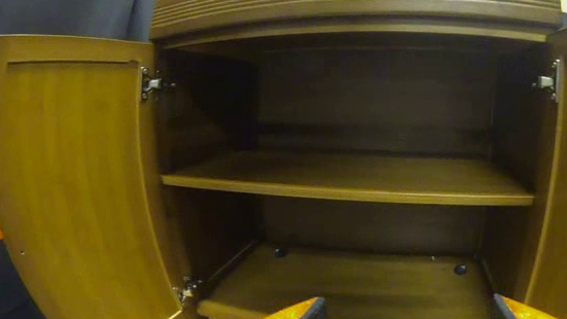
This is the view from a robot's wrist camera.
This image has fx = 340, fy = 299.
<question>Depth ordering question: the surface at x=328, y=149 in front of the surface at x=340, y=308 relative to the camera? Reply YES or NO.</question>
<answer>NO</answer>
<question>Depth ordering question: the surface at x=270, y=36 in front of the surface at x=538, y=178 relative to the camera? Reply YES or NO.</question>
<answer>NO</answer>
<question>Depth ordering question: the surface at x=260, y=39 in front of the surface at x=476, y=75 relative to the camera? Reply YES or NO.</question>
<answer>YES</answer>
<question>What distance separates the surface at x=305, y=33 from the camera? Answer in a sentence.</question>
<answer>It's about 378mm away.</answer>
